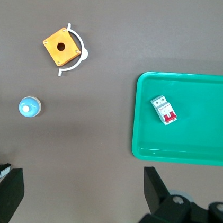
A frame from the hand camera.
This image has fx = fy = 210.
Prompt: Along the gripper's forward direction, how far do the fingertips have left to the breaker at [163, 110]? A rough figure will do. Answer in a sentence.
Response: The axial distance from the jaws to the breaker at [163, 110] is 39 centimetres.

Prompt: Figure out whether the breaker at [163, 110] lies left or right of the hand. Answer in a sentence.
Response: Aligning the TCP with the breaker at [163, 110] requires a shift to the right.

